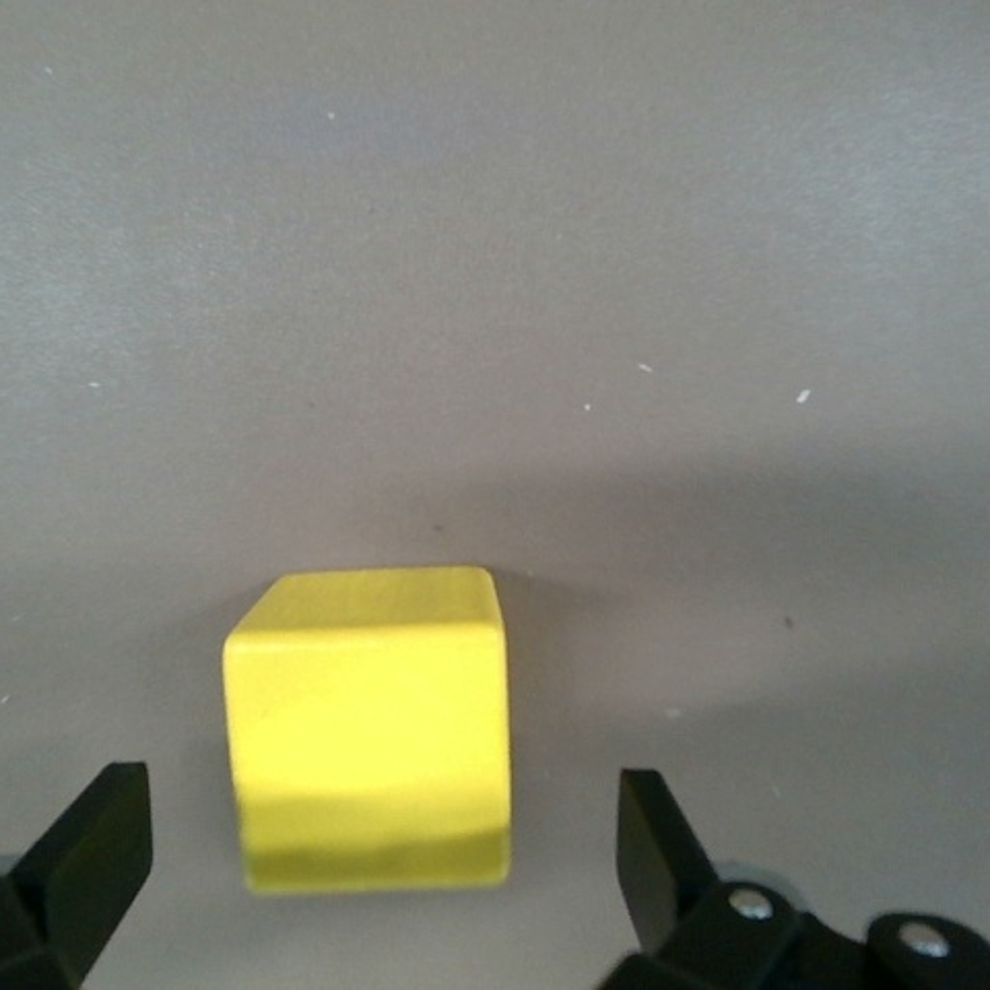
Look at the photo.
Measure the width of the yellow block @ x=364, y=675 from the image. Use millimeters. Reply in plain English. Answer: Approximately 49 millimetres.
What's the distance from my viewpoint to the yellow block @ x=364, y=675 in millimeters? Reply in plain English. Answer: Its depth is about 141 millimetres.
